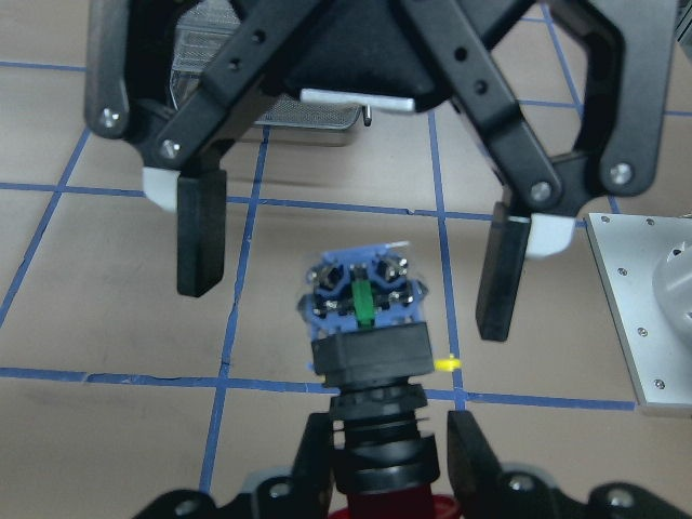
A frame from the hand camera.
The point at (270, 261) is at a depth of 58 cm.
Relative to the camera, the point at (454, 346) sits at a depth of 54 cm.
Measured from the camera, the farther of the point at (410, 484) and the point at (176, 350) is the point at (176, 350).
